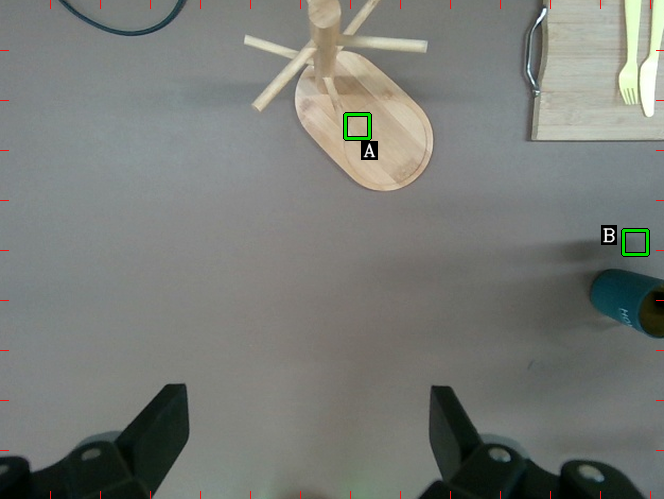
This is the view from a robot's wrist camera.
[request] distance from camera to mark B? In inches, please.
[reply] About 25.2 in
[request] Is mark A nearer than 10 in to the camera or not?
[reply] No
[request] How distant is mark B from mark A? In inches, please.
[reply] About 18.7 in
